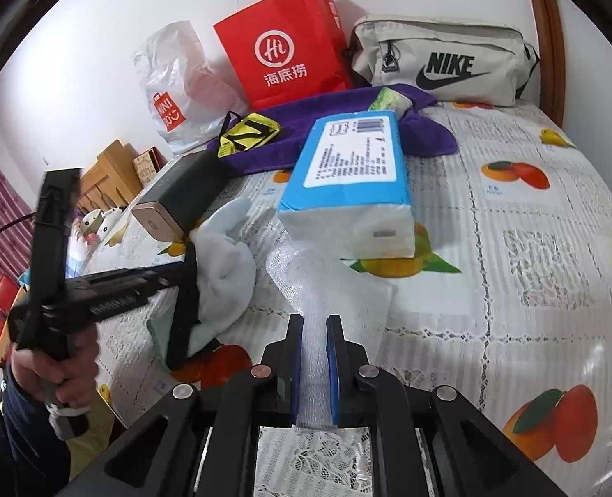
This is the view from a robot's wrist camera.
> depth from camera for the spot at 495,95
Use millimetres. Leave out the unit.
296
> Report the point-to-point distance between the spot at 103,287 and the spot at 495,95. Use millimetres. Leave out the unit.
590
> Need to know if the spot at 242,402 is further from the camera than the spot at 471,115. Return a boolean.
false
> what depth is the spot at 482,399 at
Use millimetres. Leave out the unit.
96
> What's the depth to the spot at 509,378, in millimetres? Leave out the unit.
95
